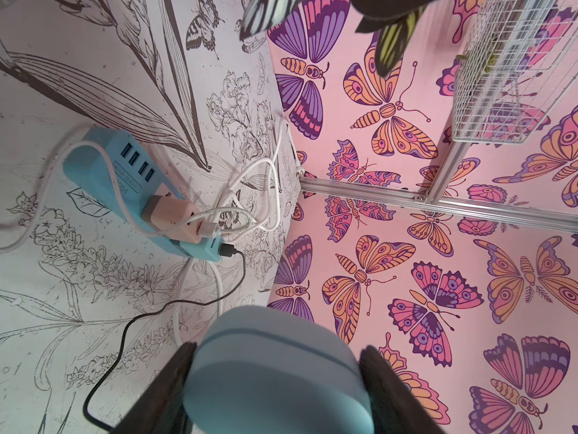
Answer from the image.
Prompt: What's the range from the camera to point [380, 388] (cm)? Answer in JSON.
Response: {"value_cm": 7.7}

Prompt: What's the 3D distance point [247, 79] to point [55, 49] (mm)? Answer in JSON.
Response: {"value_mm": 295}

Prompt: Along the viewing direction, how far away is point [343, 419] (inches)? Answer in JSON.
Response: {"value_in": 3.0}

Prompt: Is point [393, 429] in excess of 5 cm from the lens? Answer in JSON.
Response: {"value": true}

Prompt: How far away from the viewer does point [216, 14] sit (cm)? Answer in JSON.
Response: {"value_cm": 33.6}

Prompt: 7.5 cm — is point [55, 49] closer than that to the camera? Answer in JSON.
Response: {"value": false}

